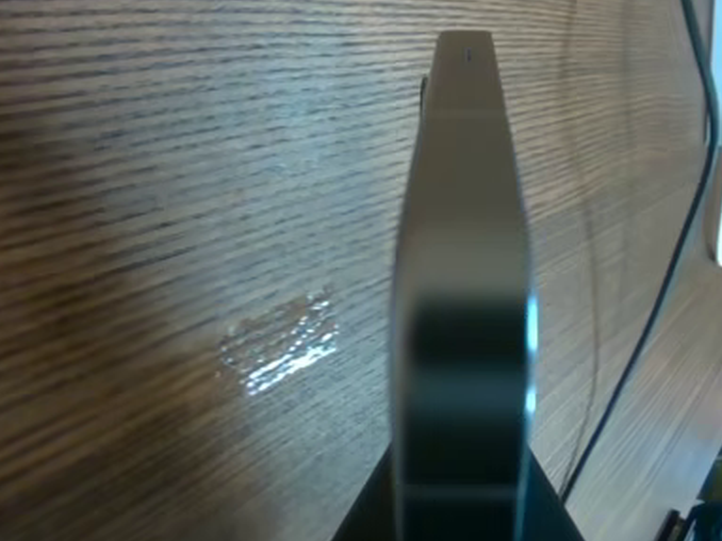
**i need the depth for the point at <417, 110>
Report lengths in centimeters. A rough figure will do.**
~16 cm

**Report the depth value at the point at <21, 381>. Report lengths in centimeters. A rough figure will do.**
~11 cm

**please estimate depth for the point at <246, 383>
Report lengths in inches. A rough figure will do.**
~6 in

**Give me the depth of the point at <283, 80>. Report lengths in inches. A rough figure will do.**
~5 in

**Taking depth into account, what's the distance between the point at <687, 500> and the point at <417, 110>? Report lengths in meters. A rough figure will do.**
~0.56 m

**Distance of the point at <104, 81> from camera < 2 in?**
nope

